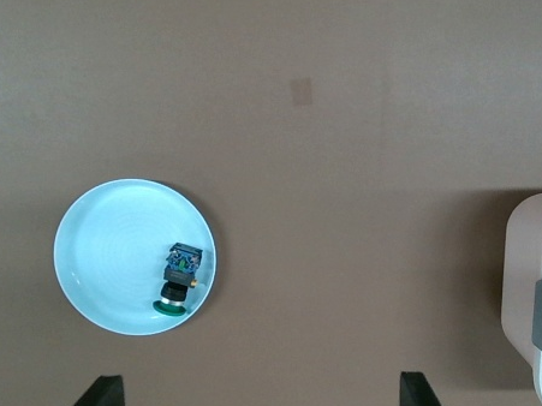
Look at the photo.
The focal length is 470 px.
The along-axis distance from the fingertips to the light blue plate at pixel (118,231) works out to three hundred eighty-one millimetres.
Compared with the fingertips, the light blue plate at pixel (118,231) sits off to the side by one hundred ninety-seven millimetres left.
